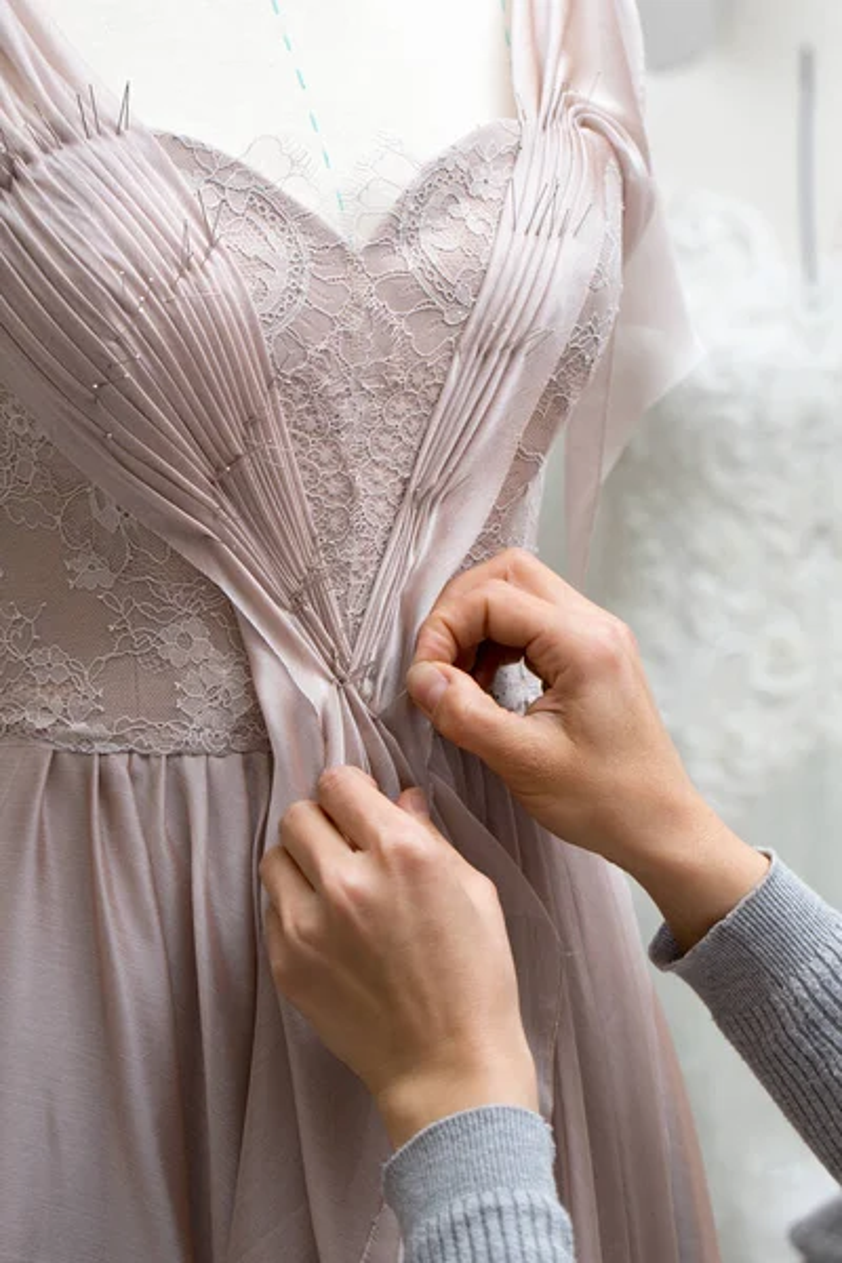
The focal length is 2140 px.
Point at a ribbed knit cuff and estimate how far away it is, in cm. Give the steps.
Location: (478, 1188)
Edge pixels: (384, 1186), (554, 1188)
Apparent span = √((554 − 384)² + (1188 − 1186)²) = 170 px
True span ≈ 6.3 cm
Depth = focal length × true span ÷ apparent span = 2140 × 6.3 ÷ 170 = 79.3 cm
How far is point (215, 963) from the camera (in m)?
0.888
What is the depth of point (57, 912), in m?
0.888
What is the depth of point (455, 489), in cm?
93.9
